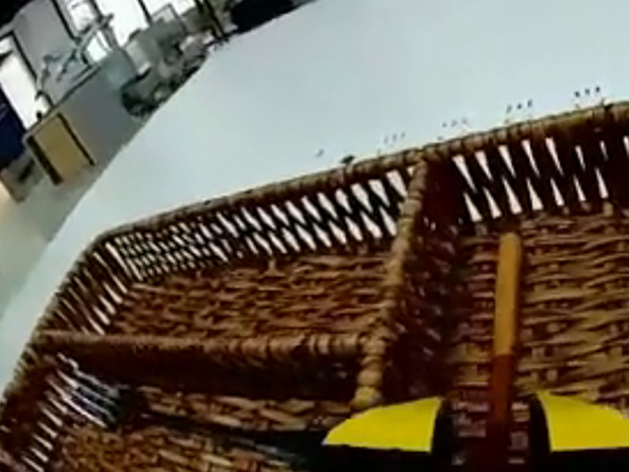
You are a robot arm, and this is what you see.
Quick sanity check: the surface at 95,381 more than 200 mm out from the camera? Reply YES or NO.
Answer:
YES
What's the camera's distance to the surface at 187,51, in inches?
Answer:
192.0 in
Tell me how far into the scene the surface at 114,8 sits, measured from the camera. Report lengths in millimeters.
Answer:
5106 mm
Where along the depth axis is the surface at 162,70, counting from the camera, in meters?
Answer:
4.817 m
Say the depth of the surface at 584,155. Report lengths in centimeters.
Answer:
15.9 cm
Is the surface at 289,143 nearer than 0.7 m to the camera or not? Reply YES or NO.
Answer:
YES
